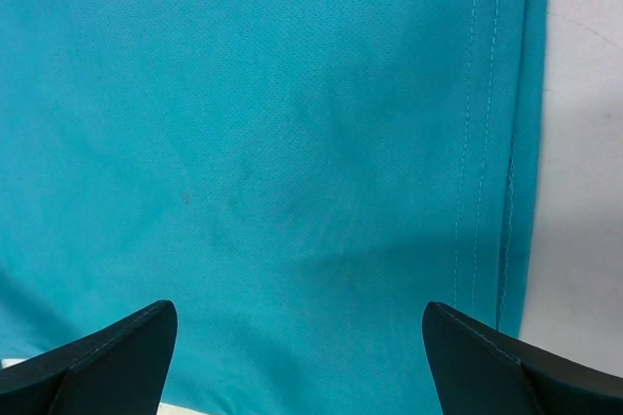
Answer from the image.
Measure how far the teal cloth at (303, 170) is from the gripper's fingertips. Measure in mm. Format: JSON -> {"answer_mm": 67}
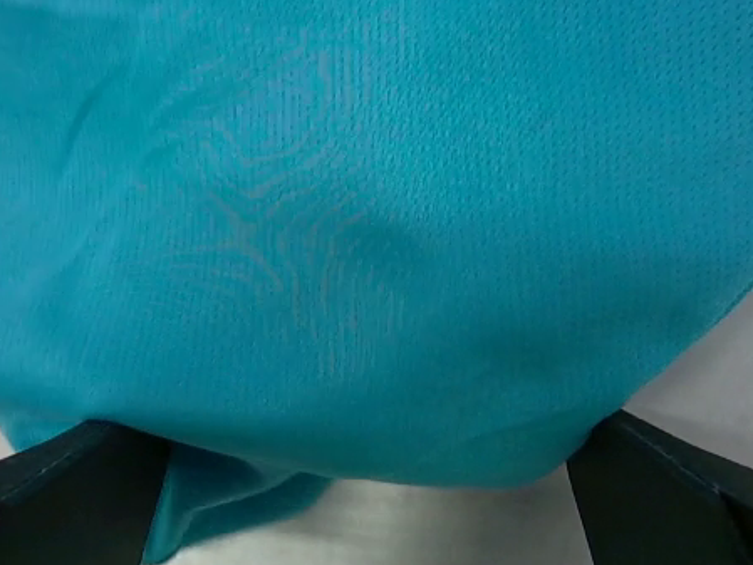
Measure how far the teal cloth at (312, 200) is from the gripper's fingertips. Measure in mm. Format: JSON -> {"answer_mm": 49}
